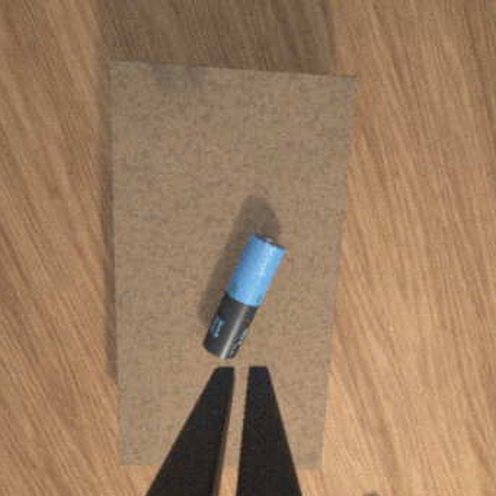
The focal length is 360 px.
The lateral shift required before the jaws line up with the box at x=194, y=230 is 0.033 m left.
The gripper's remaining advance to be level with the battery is 0.068 m.
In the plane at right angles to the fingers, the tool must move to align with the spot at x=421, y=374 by 0.130 m right and 0.086 m down.
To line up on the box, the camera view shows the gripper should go up.
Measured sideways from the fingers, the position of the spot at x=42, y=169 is 0.143 m left.
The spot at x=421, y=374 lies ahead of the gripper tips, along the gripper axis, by 0.139 m.
